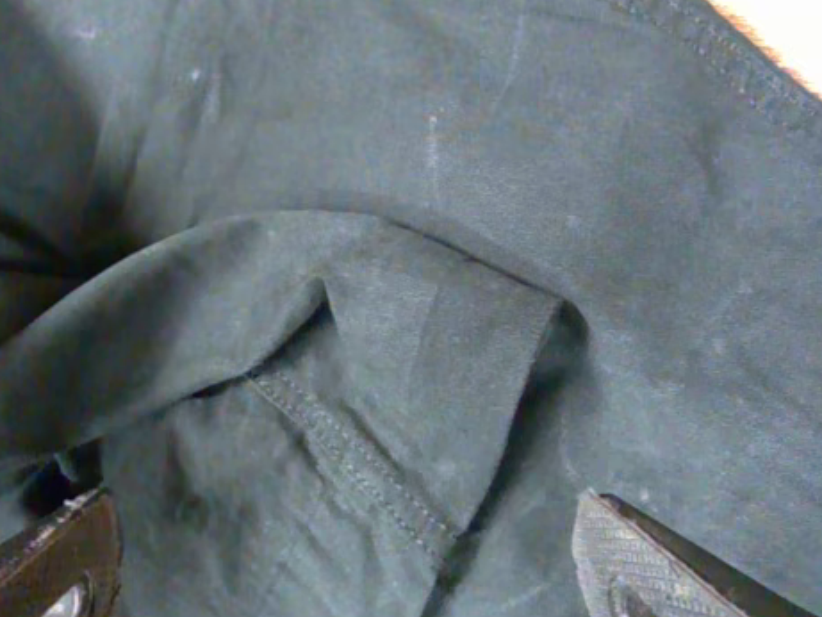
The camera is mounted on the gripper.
Q: does the fabric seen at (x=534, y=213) fall within 6.6 cm of gripper tips
[A] No
[B] Yes
A: [A]
